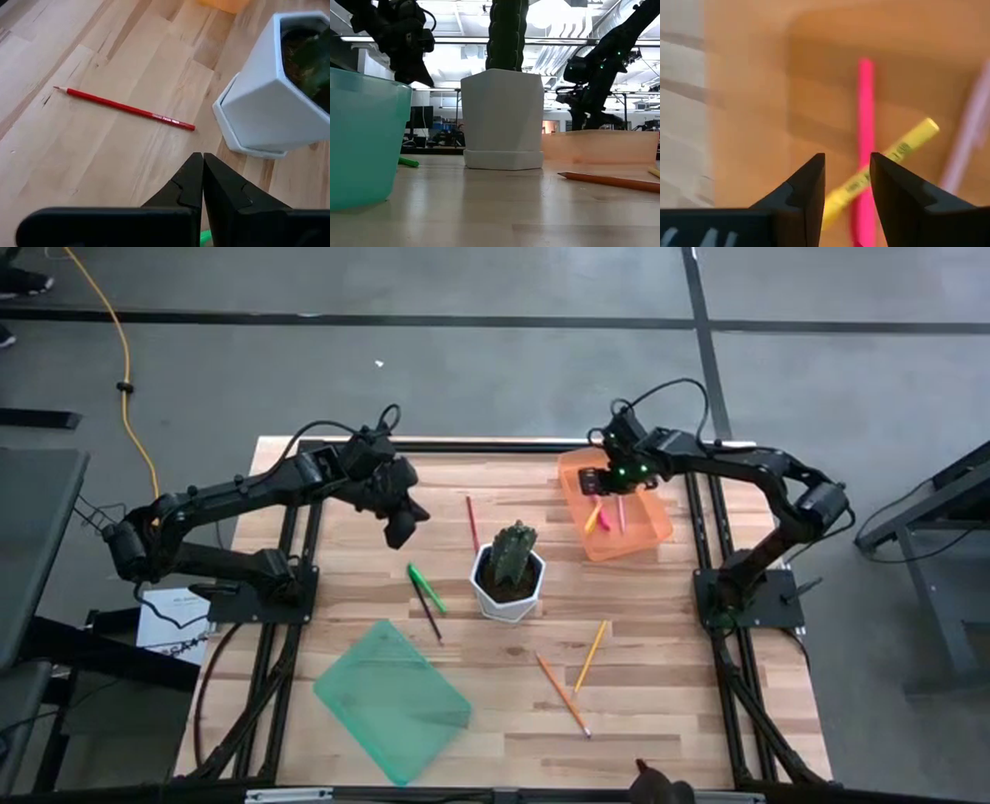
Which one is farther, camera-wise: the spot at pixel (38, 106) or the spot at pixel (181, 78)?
spot at pixel (181, 78)
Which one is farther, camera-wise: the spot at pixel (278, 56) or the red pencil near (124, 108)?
red pencil near (124, 108)
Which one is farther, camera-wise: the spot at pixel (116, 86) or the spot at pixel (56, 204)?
spot at pixel (116, 86)
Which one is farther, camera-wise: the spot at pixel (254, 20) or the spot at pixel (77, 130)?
spot at pixel (254, 20)
